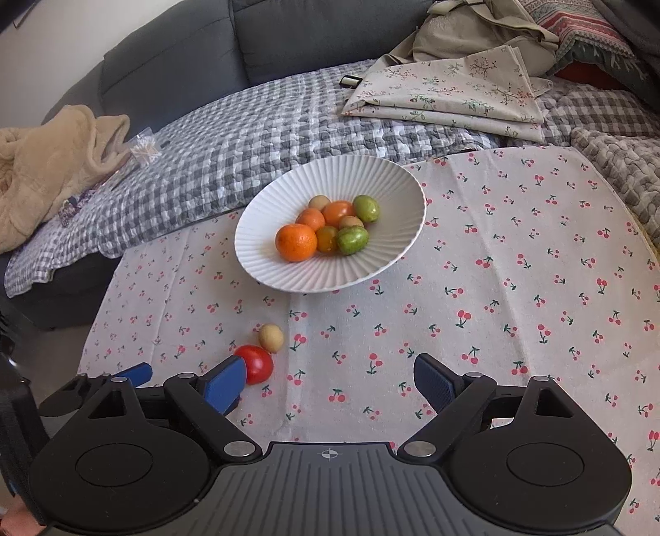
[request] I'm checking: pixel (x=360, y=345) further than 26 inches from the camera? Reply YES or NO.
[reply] NO
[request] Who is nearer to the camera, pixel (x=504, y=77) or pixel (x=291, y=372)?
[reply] pixel (x=291, y=372)
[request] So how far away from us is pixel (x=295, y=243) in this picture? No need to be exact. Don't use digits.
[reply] twelve inches
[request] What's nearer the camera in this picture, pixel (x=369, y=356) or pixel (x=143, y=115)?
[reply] pixel (x=369, y=356)
